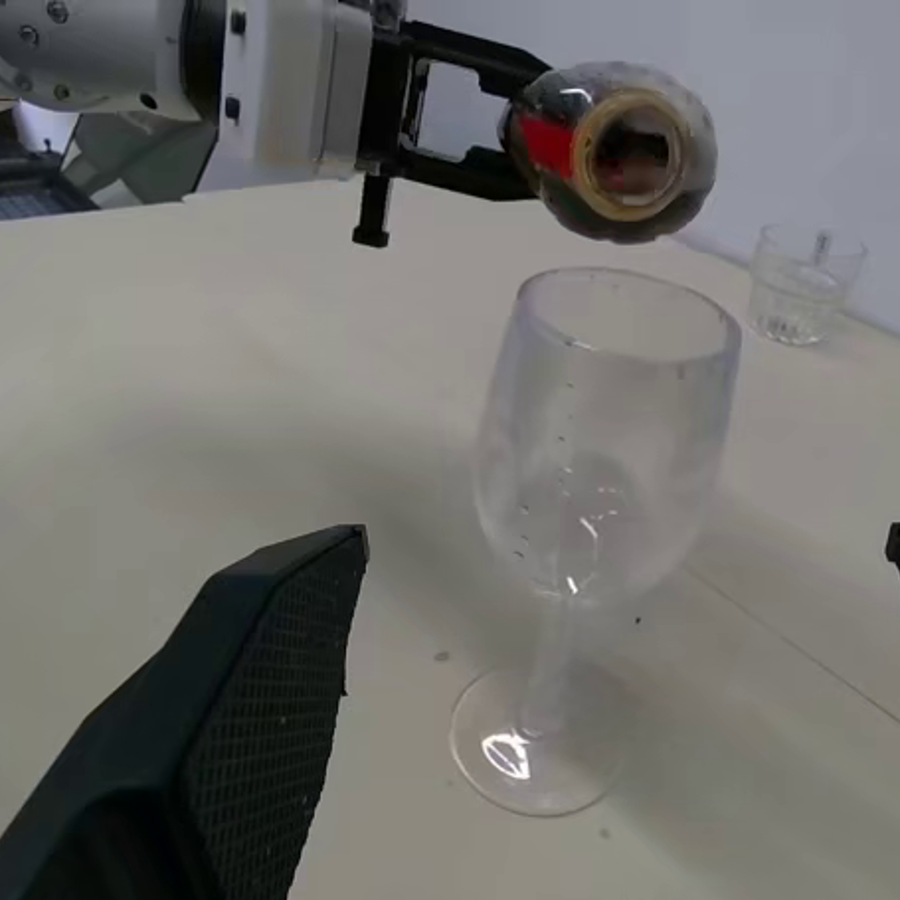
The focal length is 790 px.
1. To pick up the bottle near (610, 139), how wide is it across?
Measured across, the bottle near (610, 139) comes to 49 mm.
